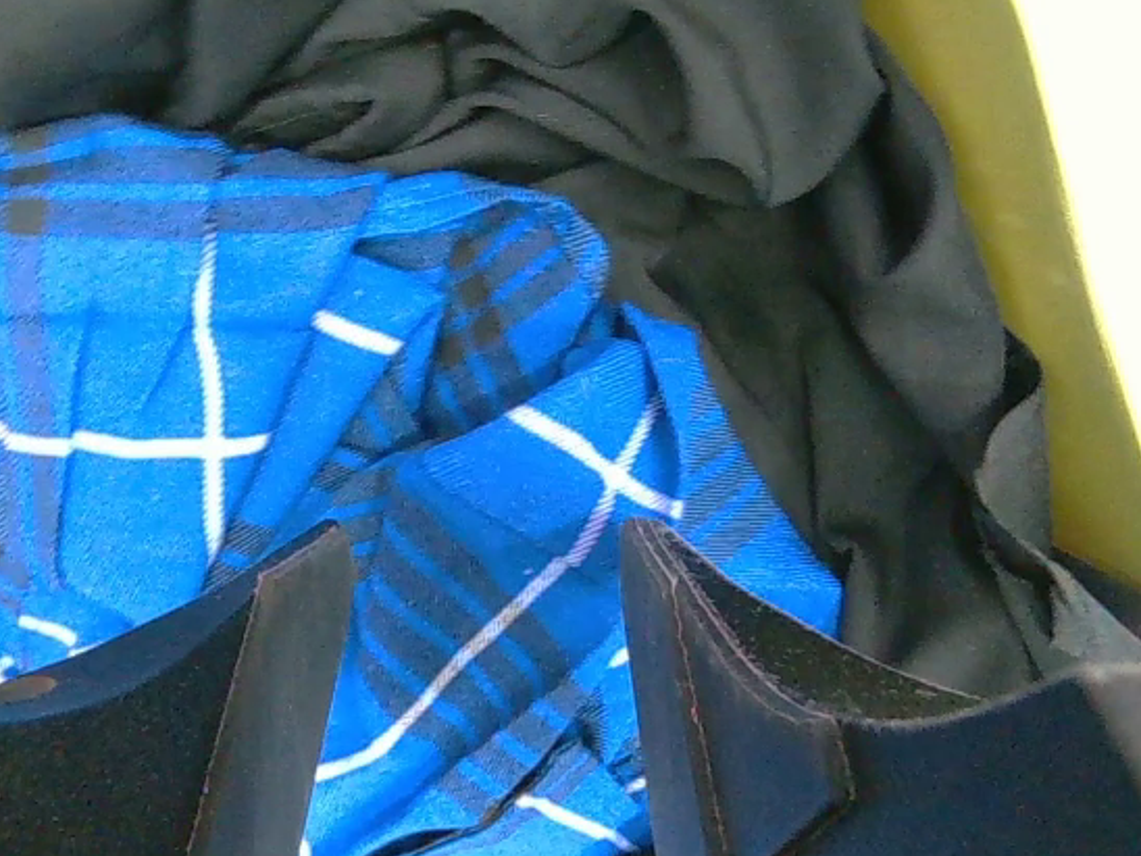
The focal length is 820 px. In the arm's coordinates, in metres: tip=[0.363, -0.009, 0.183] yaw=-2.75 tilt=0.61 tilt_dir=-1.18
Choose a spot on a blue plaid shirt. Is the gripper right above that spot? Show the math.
Blue plaid shirt: at (184, 363)
Going straight down, the gripper lands at: (485, 523)
Offset right in the picture ≈ -0.059 m
Offset up in the picture ≈ 0.030 m
Picture right, in the arm's axes = (cos(yaw), sin(yaw)) = (cos(-2.75), sin(-2.75)) = (-0.924, -0.382)
Picture up, in the arm's axes = (-sin(yaw), cos(yaw)) = (0.382, -0.924)
Move = offset right · picture right + offset up · picture up = -0.059 · (-0.924, -0.382) + 0.030 · (0.382, -0.924) = (0.066, -0.005) m
Target = tip + move = (0.363, -0.009) + (0.066, -0.005) = (0.429, -0.014) m
Length of the move = √(0.066² + (-0.005)²) = 0.066 m
Lined up (within 0.02 m)? 0.066 ≥ 0.02, so no
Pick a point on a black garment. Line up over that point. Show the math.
Black garment: at (683, 92)
Going straight down, the gripper lands at: (485, 523)
Offset right in the picture ≈ 0.036 m
Offset up in the picture ≈ 0.079 m
Picture right, in the arm's axes = (cos(yaw), sin(yaw)) = (cos(-2.75), sin(-2.75)) = (-0.924, -0.382)
Picture up, in the arm's axes = (-sin(yaw), cos(yaw)) = (0.382, -0.924)
Move = offset right · picture right + offset up · picture up = 0.036 · (-0.924, -0.382) + 0.079 · (0.382, -0.924) = (-0.003, -0.087) m
Target = tip + move = (0.363, -0.009) + (-0.003, -0.087) = (0.360, -0.096) m
Length of the move = √((-0.003)² + (-0.087)²) = 0.087 m
Lined up before moving (within 0.02 m)? 0.087 ≥ 0.02, so no
